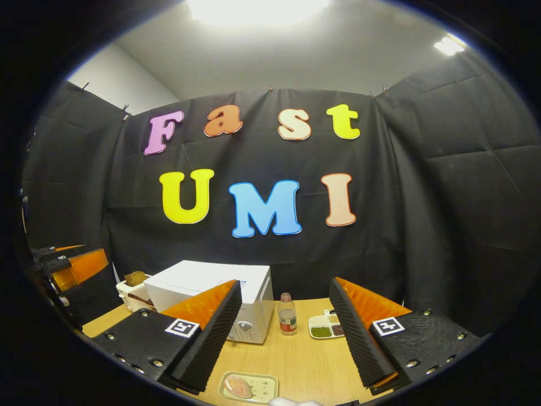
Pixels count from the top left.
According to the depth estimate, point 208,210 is 855 mm from the camera.
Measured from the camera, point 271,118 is 883 mm away.
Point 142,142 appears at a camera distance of 858 mm.
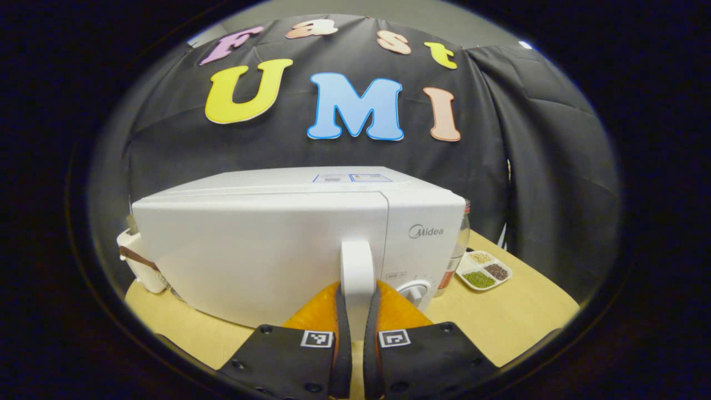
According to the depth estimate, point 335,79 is 511 mm from the camera.
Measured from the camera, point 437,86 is 595 mm away.
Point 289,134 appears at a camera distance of 517 mm.
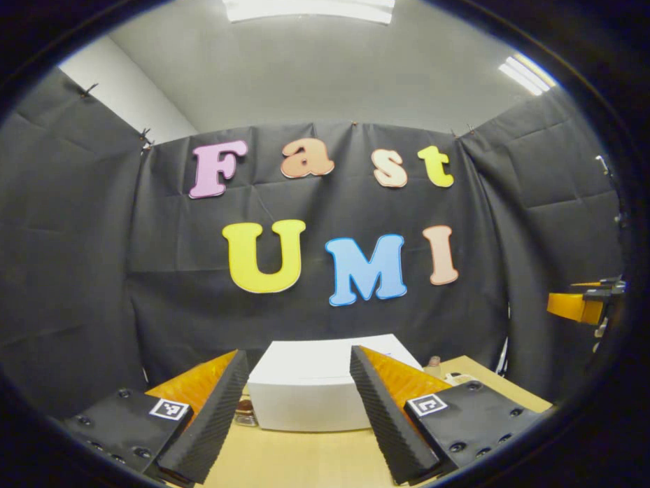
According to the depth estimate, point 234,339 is 766 mm from the camera.
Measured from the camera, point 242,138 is 1066 mm away.
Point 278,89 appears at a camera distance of 1860 mm.
